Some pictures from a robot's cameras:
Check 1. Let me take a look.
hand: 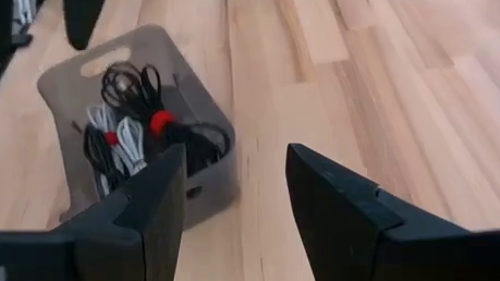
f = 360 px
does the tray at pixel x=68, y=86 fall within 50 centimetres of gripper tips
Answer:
yes
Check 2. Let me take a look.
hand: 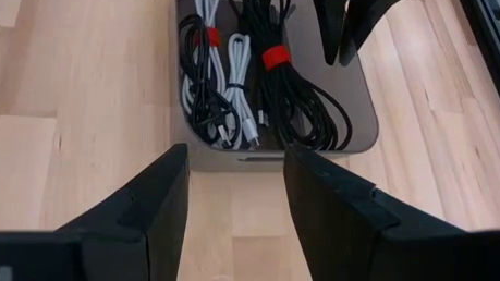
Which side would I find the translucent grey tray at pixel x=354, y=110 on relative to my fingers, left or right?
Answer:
right
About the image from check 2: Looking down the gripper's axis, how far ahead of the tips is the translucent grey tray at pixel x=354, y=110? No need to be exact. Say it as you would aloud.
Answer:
fifteen centimetres
